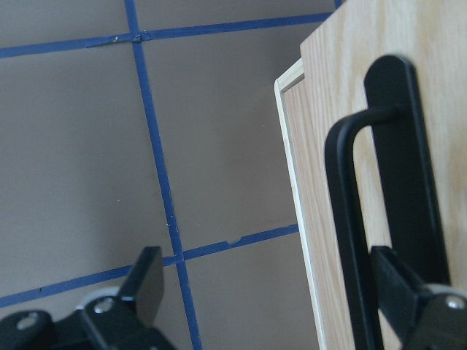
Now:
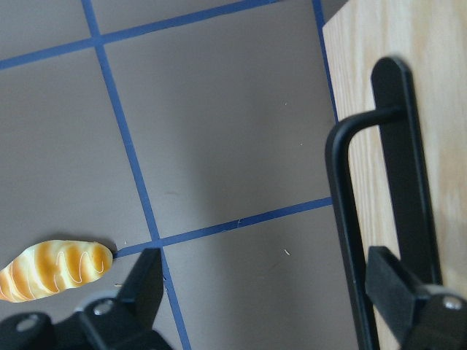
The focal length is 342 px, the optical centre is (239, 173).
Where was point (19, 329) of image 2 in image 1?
on the gripper
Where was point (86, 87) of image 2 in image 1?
out of view
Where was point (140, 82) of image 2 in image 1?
out of view
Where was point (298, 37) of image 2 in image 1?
[119, 86]
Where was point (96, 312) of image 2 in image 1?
on the gripper
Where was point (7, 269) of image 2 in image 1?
out of view
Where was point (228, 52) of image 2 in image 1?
[36, 95]
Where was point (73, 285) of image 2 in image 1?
out of view
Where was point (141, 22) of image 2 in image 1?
out of view
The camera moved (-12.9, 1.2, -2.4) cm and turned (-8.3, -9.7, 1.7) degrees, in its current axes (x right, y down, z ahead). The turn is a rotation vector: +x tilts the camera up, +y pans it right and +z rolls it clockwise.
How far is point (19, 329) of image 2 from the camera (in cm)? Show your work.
Match in image 1: it moves with the camera, so can't triangulate
Depth ~ 8.9 cm
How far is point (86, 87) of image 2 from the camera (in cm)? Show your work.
Match in image 1: out of view, so can't triangulate
Depth ~ 36.4 cm
